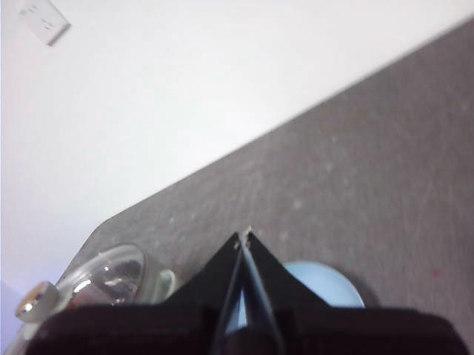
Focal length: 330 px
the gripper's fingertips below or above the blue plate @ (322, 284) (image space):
above
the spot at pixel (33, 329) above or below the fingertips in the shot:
below
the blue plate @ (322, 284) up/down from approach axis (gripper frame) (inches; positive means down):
7.2
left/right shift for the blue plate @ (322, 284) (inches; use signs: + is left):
-3.6
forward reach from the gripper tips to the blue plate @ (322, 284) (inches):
7.8
